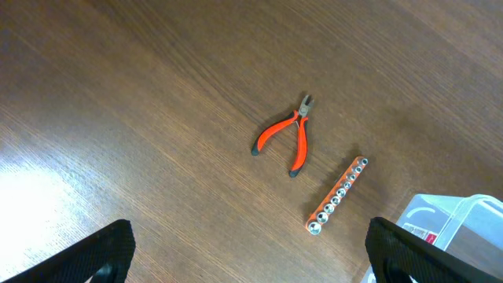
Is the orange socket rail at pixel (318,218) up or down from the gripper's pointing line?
Move down.

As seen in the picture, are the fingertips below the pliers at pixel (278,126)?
Yes.

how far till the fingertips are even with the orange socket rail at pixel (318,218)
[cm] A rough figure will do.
Still 18 cm.

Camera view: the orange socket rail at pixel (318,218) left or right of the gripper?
That's right.

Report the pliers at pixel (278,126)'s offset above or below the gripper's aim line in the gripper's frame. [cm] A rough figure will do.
Shift 6 cm down.

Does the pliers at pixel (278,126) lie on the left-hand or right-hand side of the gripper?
Right!

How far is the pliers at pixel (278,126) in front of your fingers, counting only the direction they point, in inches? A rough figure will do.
10 in ahead.

